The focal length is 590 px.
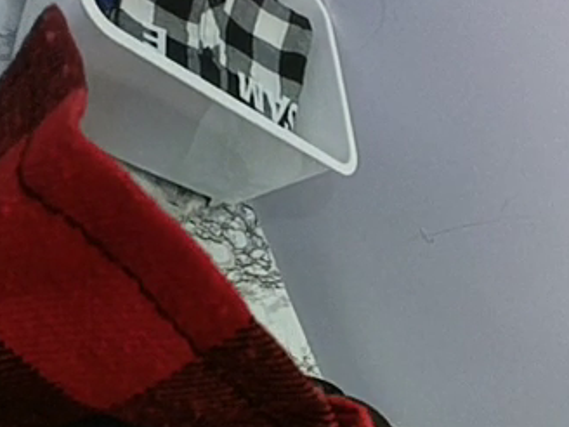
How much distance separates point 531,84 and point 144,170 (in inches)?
16.47

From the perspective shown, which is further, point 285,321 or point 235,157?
point 285,321

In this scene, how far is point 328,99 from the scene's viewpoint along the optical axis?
651mm

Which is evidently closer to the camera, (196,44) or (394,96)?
(196,44)

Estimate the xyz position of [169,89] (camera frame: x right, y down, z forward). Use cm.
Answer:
(-9.0, -9.7, 44.5)

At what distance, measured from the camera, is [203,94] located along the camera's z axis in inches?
17.61

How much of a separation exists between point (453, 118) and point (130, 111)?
36.1 cm

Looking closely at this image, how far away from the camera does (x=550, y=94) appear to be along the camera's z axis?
57.9 cm

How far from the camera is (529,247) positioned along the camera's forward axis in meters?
0.605

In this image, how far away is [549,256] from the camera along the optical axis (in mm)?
594

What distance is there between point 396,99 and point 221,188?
23.4 cm

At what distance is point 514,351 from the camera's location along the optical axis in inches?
24.45

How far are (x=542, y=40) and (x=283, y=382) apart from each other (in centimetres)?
60.3

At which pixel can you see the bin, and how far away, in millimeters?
(191, 120), 489 millimeters

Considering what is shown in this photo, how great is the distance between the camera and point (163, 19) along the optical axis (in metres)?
0.531

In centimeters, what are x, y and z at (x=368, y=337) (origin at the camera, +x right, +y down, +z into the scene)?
(10.5, 15.6, 71.9)

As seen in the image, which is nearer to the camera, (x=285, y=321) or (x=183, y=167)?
(x=183, y=167)

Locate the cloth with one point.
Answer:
[87,313]

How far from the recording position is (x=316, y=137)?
642 mm
